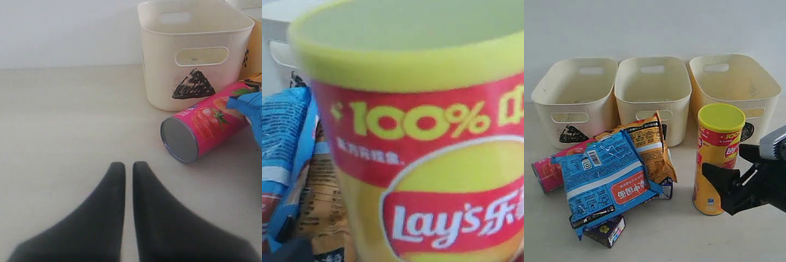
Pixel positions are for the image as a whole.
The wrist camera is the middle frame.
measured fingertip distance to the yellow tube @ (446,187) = 0.039 m.
